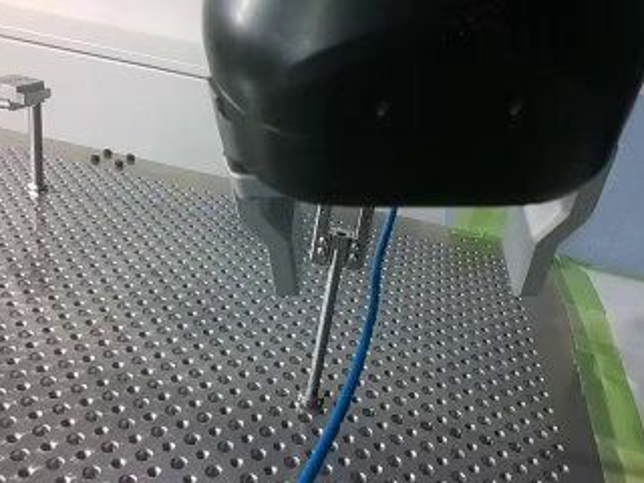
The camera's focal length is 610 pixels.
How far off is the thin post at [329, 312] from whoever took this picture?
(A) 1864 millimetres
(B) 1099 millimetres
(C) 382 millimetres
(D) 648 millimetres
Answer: (C) 382 millimetres
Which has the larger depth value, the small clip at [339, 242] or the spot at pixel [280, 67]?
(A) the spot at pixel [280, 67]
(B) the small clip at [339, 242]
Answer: (B) the small clip at [339, 242]
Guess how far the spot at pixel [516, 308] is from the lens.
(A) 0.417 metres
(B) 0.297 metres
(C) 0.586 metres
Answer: (C) 0.586 metres
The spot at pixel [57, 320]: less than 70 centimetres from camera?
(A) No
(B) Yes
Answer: (B) Yes
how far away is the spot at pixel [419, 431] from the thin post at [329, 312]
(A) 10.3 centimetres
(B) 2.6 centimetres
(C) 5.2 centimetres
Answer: (A) 10.3 centimetres
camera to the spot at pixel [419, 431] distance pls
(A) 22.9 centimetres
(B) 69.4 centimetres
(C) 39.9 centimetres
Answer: (C) 39.9 centimetres
